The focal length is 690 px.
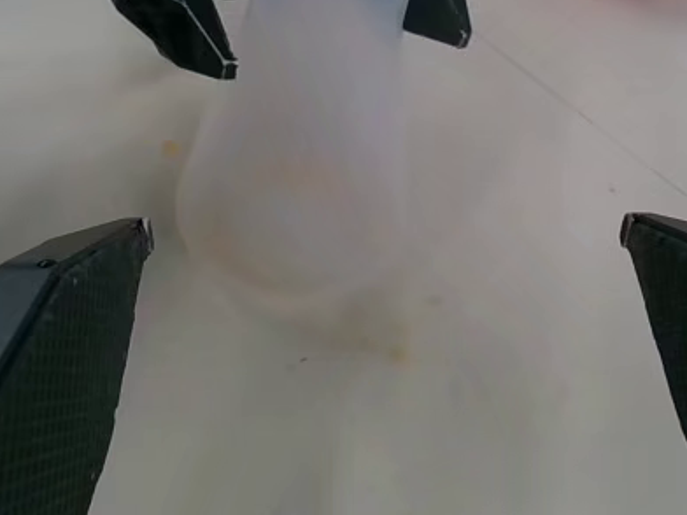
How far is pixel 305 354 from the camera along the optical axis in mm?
240

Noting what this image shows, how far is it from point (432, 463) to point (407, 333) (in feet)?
0.161

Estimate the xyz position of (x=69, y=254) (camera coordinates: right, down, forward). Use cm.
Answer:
(-3.1, 0.0, 8.0)

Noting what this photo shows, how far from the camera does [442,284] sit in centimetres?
27.5

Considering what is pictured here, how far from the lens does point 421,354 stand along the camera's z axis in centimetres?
25.0

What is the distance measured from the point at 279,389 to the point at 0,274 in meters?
0.160

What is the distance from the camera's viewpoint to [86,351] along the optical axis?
79 millimetres

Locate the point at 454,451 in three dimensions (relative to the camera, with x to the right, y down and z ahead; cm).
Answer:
(3.6, 6.2, 22.7)

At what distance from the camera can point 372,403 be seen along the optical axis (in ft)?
0.765

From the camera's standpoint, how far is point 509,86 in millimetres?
398

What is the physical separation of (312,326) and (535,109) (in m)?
0.214

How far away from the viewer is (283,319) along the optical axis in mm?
247

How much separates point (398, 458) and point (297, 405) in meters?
0.036

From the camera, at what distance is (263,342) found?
239 mm

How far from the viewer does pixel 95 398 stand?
0.082 metres

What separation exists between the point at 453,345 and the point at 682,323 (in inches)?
6.72

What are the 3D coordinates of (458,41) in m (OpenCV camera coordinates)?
(0.037, -0.070, 0.216)

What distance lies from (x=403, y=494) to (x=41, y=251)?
160 millimetres
